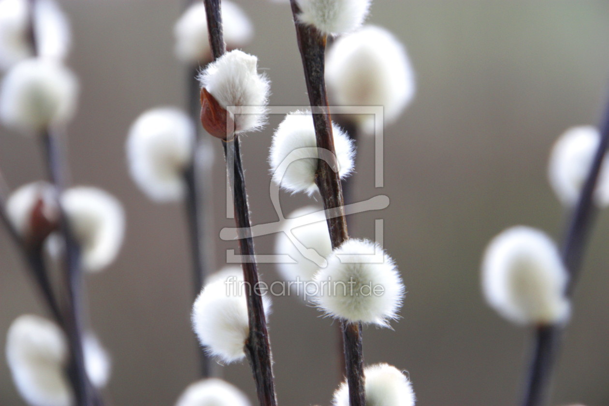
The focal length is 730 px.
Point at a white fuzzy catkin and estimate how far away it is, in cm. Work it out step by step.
Position in the image: (370, 74)
Endpoints: (347, 35), (397, 118)
Span in the image = √((397 − 347)² + (118 − 35)²) = 97 px
Real span ≈ 1.7 cm
Depth = focal length × real span ÷ span in the image = 730 × 1.7 ÷ 97 = 12.8 cm
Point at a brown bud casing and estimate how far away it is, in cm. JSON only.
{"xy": [215, 117], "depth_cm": 9.6}
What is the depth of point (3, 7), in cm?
15.5
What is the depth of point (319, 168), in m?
0.10
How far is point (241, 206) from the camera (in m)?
0.10
